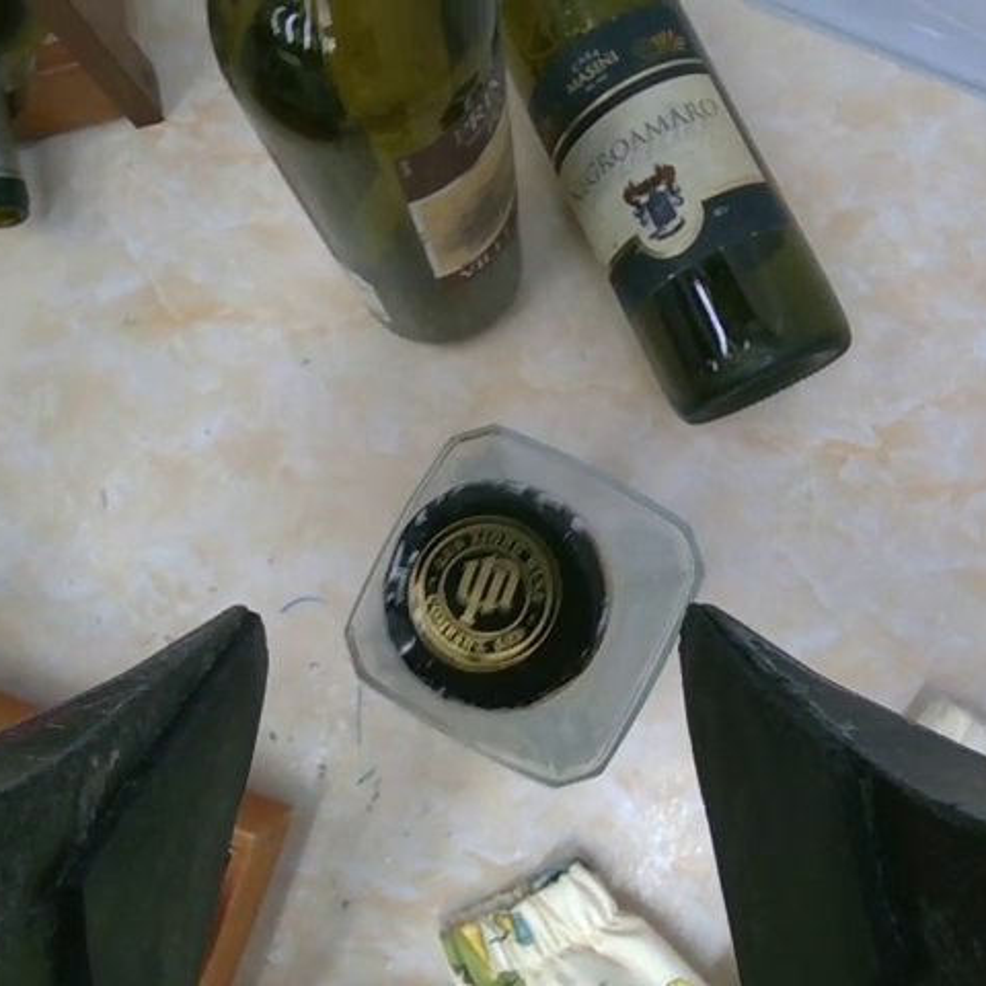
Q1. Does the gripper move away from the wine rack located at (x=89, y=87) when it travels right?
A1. yes

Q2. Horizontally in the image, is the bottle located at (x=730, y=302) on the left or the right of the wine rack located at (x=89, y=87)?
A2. right

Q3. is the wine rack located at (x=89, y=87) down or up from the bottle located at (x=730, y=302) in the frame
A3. up

